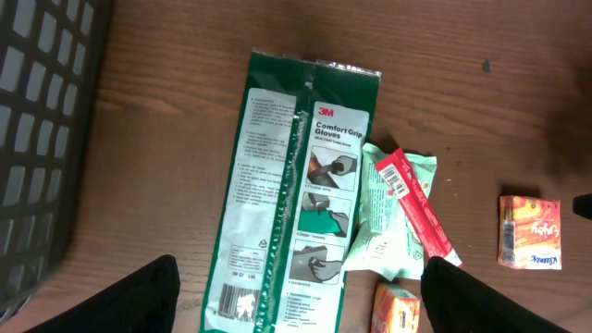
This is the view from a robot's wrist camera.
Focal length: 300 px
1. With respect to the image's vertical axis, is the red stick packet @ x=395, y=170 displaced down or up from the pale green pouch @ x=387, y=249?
up
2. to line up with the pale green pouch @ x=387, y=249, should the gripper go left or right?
right
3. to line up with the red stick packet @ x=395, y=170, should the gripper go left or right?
right
